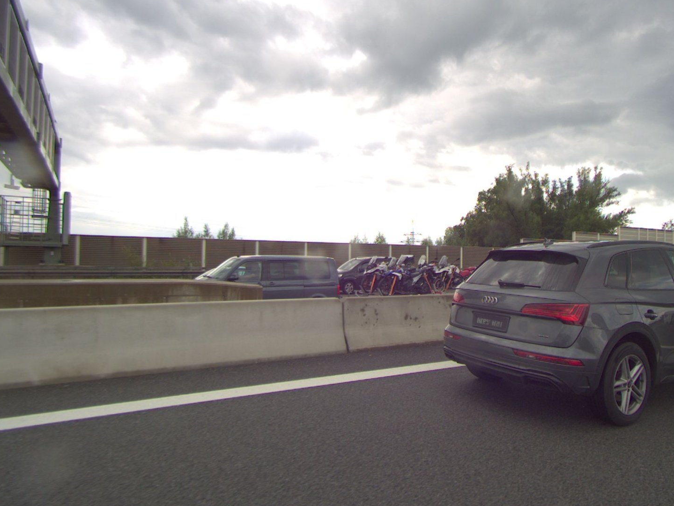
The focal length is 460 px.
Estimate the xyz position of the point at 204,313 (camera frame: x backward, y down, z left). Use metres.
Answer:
(-6.15, 0.76, 1.71)

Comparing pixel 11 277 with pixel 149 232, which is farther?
pixel 149 232

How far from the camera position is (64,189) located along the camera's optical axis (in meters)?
28.3

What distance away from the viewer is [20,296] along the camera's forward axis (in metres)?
6.55

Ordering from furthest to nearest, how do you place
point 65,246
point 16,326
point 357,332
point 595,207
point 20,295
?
point 595,207
point 65,246
point 20,295
point 16,326
point 357,332

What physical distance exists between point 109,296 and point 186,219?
47.0 meters

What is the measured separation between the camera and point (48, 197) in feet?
95.1

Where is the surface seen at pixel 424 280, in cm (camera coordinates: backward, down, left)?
(-313, 18, -60)

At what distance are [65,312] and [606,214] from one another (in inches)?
3216

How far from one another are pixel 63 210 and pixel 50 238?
1.72 meters

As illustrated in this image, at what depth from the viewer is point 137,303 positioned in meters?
7.15

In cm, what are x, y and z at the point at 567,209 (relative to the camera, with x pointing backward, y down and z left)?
(-7657, -708, -3960)

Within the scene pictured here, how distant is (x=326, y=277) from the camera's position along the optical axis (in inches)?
575

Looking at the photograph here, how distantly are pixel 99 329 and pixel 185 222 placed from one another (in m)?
48.5

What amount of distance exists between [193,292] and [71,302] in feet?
5.40

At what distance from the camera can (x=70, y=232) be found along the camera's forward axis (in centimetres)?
3160

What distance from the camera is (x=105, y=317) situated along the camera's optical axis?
18.5ft

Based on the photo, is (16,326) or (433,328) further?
(16,326)

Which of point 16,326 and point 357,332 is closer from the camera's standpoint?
point 357,332

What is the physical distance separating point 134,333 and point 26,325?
3.54ft

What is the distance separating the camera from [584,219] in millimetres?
72864

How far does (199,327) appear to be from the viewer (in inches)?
240

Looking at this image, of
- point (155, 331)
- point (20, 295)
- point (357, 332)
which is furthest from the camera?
point (20, 295)
